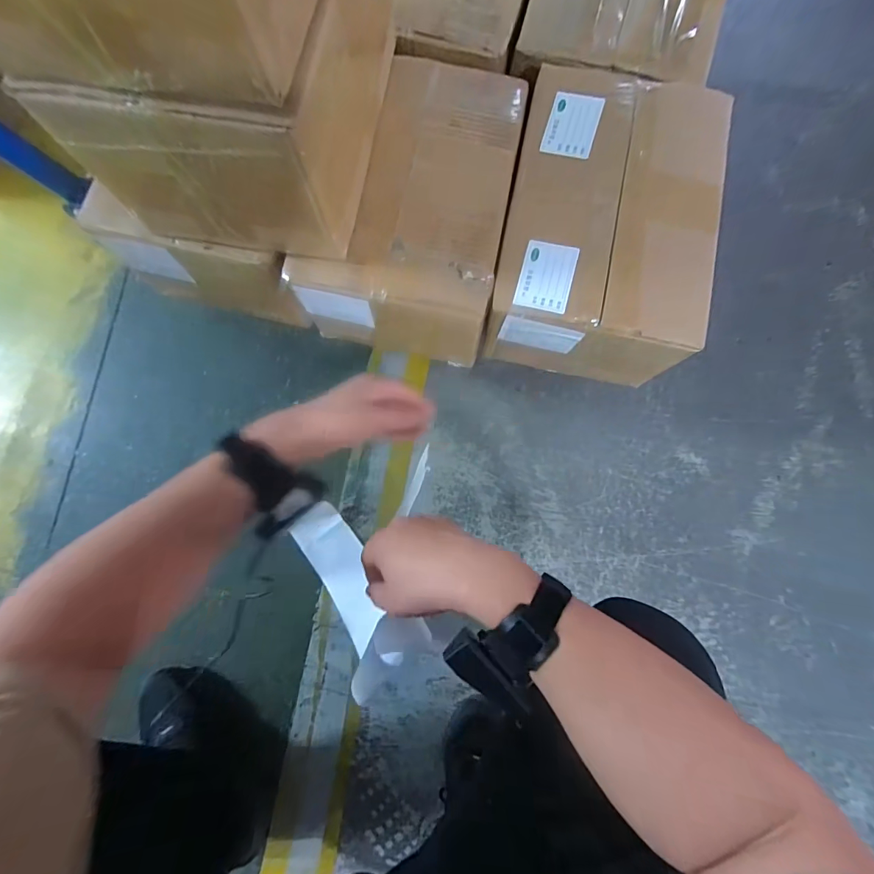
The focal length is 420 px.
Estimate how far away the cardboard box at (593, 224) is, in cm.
48.0
